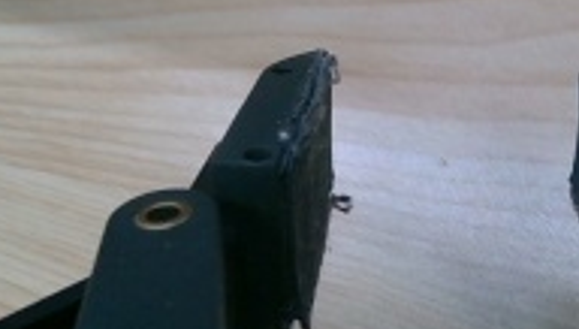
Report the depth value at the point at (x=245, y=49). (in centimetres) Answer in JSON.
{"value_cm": 17.9}

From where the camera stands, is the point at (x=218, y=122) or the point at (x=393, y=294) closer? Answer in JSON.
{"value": "point at (x=393, y=294)"}

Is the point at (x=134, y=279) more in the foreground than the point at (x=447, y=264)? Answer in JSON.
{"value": true}

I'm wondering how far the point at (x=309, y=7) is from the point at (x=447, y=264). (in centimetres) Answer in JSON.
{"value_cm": 8.3}

